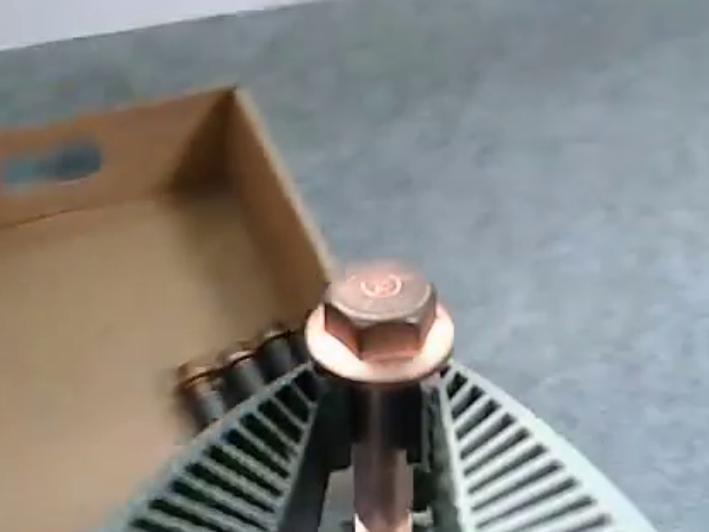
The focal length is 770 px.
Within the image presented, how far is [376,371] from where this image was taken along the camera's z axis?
113mm

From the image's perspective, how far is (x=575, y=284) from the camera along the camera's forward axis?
1.378 ft

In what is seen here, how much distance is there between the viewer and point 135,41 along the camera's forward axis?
18.67 inches

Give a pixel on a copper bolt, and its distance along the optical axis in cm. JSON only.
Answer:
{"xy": [380, 325], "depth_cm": 11.0}

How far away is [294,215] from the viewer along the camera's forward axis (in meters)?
0.34

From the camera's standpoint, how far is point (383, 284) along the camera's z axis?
11.6 centimetres

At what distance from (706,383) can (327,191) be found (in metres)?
0.23

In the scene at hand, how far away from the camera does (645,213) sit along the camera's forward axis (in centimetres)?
45.9

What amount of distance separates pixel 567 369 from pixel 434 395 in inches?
11.63

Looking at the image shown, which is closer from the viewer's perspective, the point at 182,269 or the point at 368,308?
the point at 368,308

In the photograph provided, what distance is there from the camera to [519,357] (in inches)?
15.31

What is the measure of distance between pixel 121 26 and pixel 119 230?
0.15 m

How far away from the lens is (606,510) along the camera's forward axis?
0.09 m

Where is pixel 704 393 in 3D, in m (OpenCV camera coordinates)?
(0.184, 0.067, 0.394)

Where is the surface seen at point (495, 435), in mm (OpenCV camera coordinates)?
(19, 23, 101)

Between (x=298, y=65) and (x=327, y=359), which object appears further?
(x=298, y=65)

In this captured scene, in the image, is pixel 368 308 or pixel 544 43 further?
pixel 544 43
